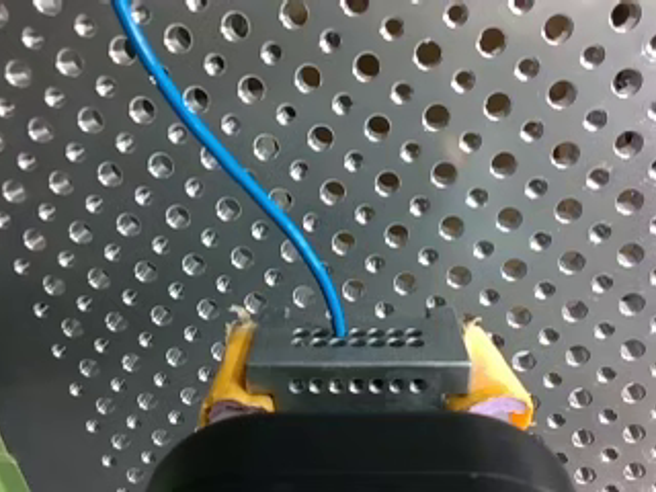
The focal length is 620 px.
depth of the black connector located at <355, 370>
115 mm
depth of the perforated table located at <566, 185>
212 mm
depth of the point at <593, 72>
197 mm
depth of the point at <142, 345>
261 mm
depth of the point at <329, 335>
124 mm
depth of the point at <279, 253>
236 mm
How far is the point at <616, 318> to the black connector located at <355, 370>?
154 mm
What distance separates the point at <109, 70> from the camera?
217 mm
